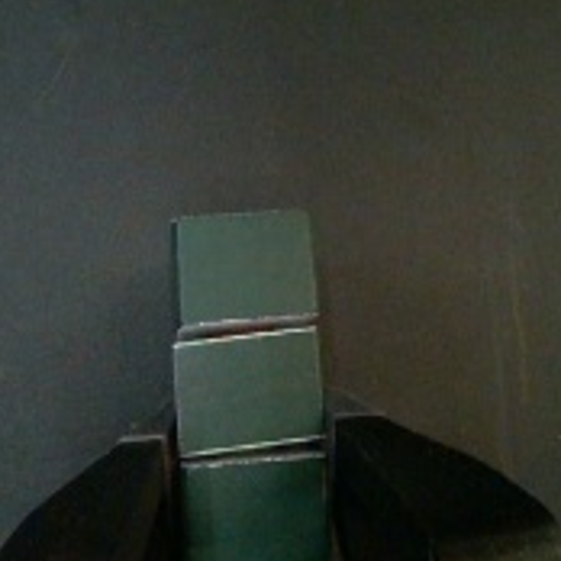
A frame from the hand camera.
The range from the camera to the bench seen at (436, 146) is 0.175 m.
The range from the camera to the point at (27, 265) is 0.143 m.
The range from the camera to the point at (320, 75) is 0.169 m.
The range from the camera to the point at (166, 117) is 0.156 m.
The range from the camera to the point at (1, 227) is 0.143 m.
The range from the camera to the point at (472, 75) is 0.181 m.
